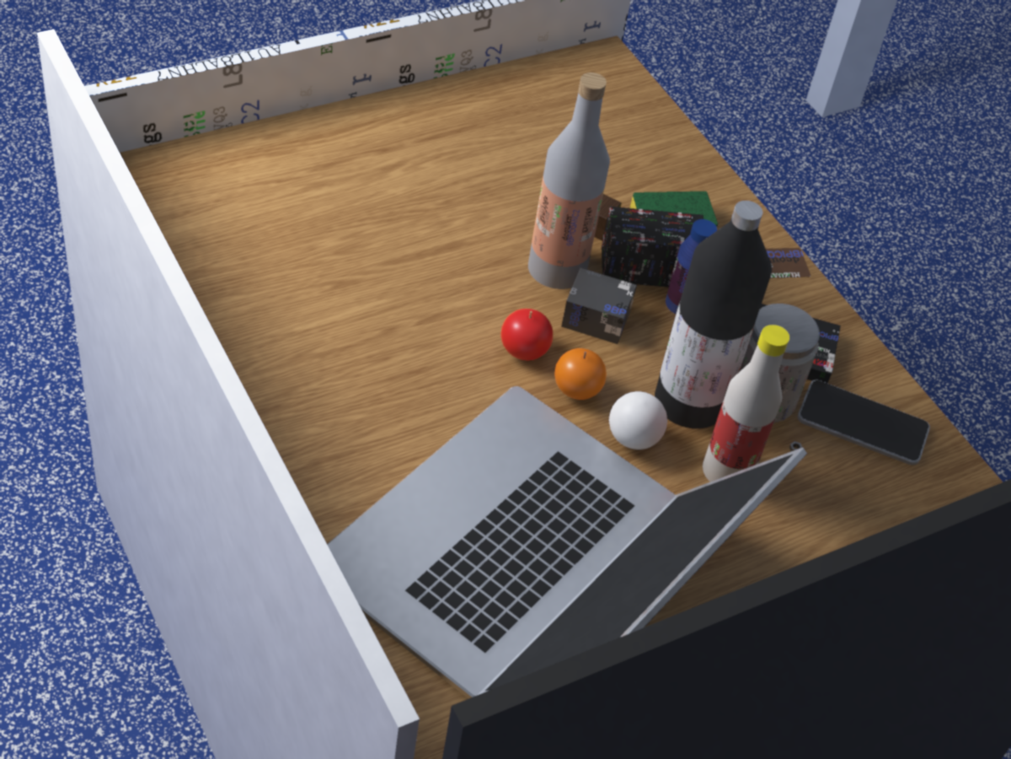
So how far away from us is the phone seen at (863,422) in this picture?
[A] 2.9 m [B] 1.9 m
B
Check whether the width of the bottle seen at (714,320) is under 0.061 m.
[A] No [B] Yes
A
How far into the scene is the laptop seen at (532,545), counting from the camera?
[A] 1.7 m [B] 0.9 m
A
